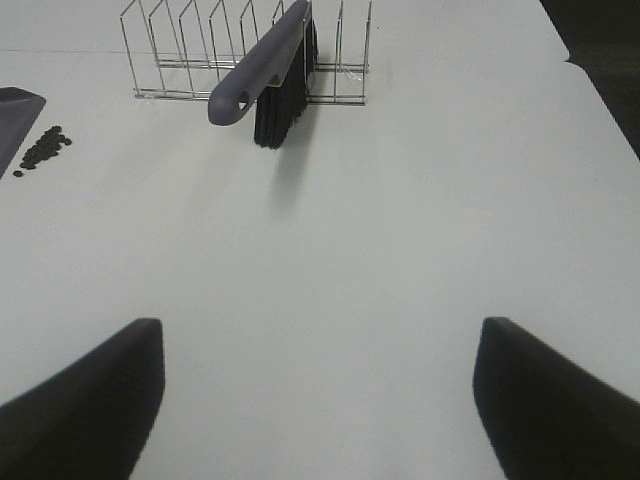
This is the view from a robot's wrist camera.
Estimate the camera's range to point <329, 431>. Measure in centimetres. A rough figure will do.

About 35 centimetres

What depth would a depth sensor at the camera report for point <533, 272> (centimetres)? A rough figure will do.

About 45 centimetres

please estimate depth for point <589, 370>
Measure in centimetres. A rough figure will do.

About 39 centimetres

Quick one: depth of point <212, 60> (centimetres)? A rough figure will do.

About 72 centimetres

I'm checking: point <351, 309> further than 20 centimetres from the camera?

Yes

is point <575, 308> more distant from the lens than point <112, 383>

Yes

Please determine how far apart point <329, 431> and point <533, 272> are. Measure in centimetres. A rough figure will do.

About 23 centimetres

